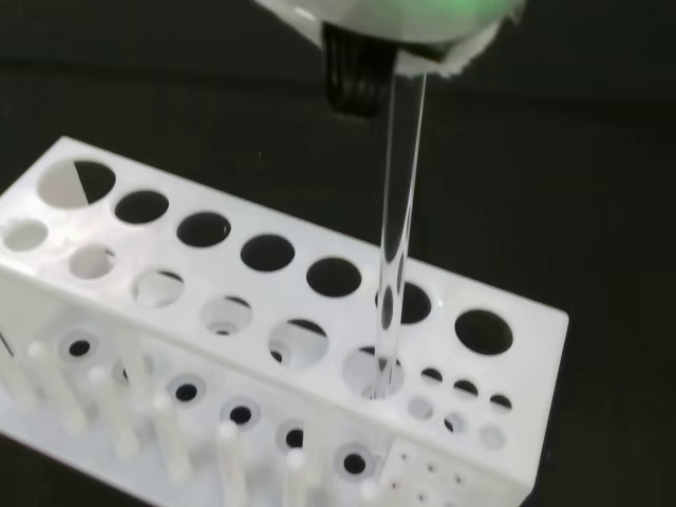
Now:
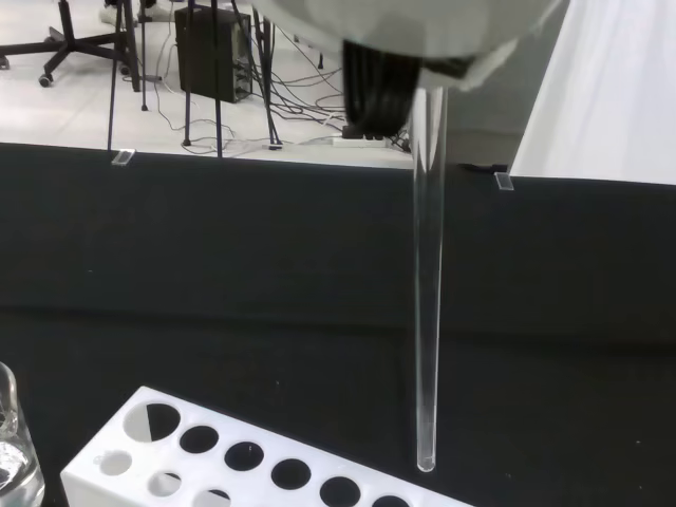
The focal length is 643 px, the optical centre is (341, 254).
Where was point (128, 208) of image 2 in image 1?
out of view
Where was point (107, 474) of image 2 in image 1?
[12, 249]
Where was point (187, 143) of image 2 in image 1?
out of view
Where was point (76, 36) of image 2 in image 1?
out of view
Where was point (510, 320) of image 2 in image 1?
[549, 83]
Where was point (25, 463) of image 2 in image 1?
out of view
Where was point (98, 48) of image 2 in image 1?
out of view
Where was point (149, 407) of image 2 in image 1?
[78, 165]
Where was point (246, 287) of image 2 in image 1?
[217, 37]
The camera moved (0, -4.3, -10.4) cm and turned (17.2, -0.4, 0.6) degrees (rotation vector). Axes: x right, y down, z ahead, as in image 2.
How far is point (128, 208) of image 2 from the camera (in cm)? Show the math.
Same point in image 1: out of view, so can't triangulate
Depth ≈ 73.2 cm
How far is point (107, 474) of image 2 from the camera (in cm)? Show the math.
Same point in image 1: (12, 249)
Lens distortion: small
With the camera's turn undone = (12, 249) rotated by (-17.2, 0.4, -0.6) degrees = (4, 451)
Shift in x = 4 − 107 = -103 px
Pixels from centre = 4 − 341 = -337 px
Depth = (focal length × move right − pixels from centre × move ahead) / shift = (643 × 0 − (-337) × (-10.4)) / (-103) = (0 − 3504.8) / (-103) = -3504.8 / (-103) = 34.0 cm
